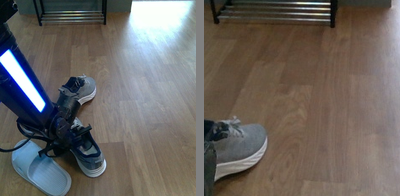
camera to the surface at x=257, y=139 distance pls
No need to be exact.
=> Roughly 73 centimeters.
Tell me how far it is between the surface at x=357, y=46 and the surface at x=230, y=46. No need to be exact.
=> It comes to 45 centimeters.
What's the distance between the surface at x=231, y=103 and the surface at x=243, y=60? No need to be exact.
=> Around 25 centimeters, point to point.
